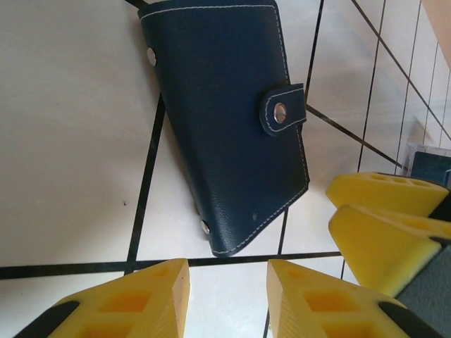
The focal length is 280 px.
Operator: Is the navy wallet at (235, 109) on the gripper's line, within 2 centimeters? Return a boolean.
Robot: False
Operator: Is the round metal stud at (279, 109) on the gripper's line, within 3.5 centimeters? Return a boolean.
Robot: False
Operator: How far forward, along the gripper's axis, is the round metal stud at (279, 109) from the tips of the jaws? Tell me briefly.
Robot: Approx. 6.4 centimeters.
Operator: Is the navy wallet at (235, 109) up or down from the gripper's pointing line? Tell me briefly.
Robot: The gripper should go up.
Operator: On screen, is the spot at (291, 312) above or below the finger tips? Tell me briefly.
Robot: The spot at (291, 312) appears below the finger tips in the camera image.
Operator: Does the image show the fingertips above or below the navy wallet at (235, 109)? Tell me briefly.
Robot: The fingertips appear below the navy wallet at (235, 109) in the image.
